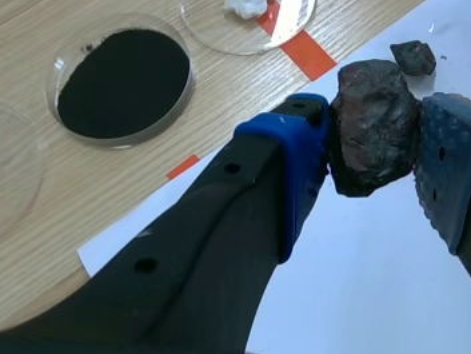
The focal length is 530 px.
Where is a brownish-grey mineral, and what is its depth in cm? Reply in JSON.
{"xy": [372, 110], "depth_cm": 13.9}
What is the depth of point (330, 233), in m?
0.28
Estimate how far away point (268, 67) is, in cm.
32.4
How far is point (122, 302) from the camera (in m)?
0.07
